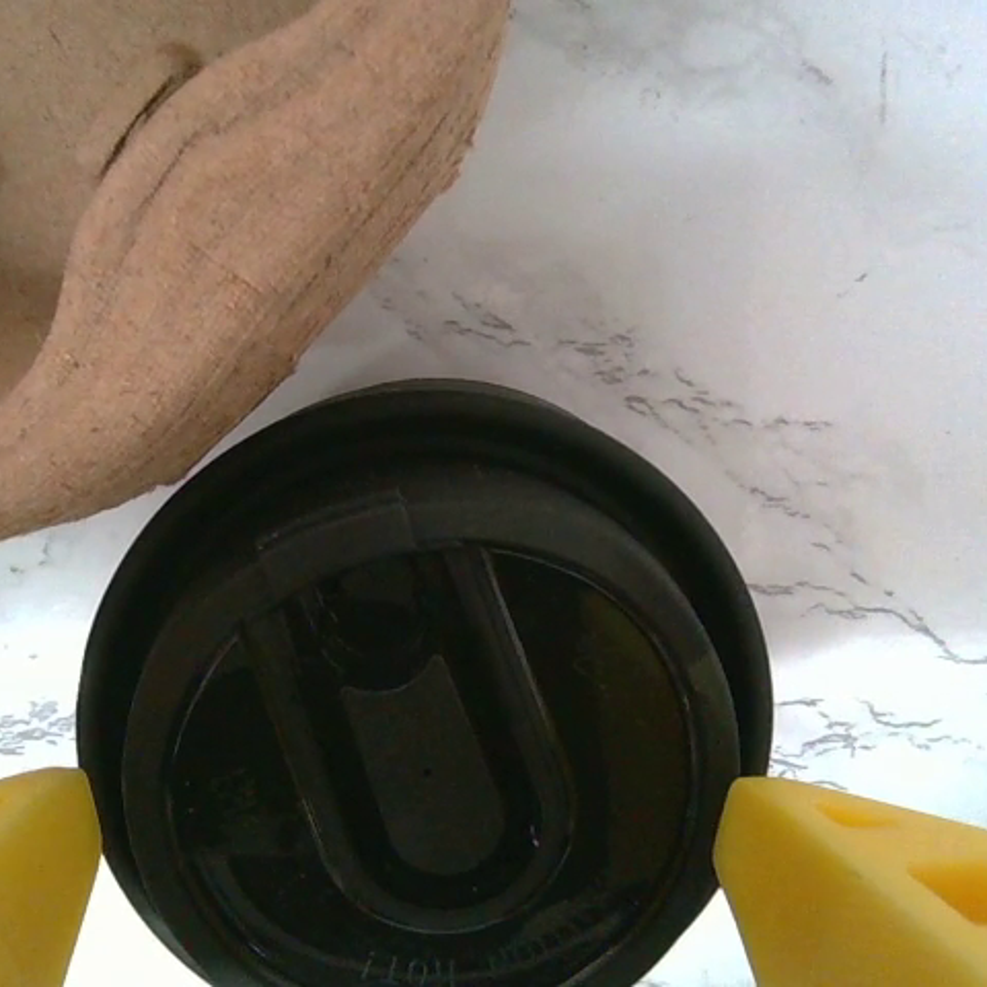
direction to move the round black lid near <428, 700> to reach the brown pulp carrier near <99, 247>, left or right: left
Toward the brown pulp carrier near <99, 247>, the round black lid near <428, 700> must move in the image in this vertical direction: up.
